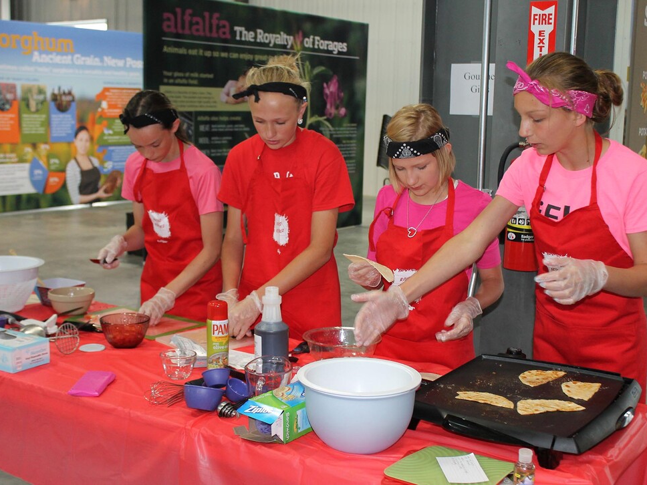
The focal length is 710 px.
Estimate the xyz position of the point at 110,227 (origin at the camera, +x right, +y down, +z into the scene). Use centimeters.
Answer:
(-276, -20, 912)

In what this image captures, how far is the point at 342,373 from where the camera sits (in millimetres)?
1613

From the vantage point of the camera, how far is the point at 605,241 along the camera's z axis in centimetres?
200

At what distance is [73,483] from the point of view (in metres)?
1.79

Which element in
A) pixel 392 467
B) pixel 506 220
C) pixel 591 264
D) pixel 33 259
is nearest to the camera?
pixel 392 467

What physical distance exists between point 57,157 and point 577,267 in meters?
9.21

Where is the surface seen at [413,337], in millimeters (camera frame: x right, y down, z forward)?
(284, 298, 2229)

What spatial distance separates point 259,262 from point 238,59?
5.08 metres

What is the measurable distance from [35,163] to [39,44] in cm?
158

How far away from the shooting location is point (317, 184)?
2.52 m

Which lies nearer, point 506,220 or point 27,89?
point 506,220

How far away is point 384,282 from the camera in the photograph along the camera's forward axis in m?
2.46

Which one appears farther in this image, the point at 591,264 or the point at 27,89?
the point at 27,89

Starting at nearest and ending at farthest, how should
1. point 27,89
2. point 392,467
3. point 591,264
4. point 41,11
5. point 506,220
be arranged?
point 392,467
point 591,264
point 506,220
point 27,89
point 41,11

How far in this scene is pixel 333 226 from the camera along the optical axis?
251cm

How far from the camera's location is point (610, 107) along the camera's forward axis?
200 cm

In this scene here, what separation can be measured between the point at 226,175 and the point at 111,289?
13.1ft

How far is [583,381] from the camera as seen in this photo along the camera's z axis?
66.5 inches

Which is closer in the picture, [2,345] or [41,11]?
[2,345]

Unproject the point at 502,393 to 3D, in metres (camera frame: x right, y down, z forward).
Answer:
(0.41, 0.35, 1.63)

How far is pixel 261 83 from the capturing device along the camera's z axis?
7.80 feet

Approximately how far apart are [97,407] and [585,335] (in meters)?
1.38

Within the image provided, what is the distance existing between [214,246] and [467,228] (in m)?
1.04
